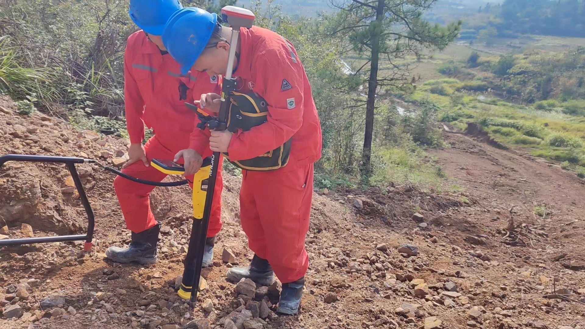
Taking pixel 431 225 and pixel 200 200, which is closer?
pixel 200 200

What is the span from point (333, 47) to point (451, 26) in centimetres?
360

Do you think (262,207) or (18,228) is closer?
(262,207)

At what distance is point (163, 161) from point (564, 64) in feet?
161

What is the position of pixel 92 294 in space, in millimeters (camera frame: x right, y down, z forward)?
(-1221, 795, 2348)

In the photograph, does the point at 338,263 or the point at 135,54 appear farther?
the point at 338,263

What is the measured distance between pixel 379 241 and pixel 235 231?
6.10ft

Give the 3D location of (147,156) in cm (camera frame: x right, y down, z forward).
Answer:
(-100, -5, 265)

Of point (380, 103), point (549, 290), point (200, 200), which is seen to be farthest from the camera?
point (380, 103)

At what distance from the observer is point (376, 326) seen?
2.60 m

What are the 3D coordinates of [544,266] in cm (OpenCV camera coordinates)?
(299, 120, 456)

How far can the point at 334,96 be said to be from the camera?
11133 millimetres

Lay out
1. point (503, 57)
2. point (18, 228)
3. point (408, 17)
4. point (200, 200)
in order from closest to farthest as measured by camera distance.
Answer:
point (200, 200)
point (18, 228)
point (408, 17)
point (503, 57)

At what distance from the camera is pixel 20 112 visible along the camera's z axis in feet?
13.7

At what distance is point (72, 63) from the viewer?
558cm

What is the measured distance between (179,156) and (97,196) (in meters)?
1.85

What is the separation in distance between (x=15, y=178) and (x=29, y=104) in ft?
5.23

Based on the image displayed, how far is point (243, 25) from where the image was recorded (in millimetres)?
1835

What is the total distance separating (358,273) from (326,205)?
2253mm

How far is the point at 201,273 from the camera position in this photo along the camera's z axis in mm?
2768

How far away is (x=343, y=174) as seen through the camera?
9.95 meters

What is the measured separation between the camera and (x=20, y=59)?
4.92m

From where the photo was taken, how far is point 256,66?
196 centimetres
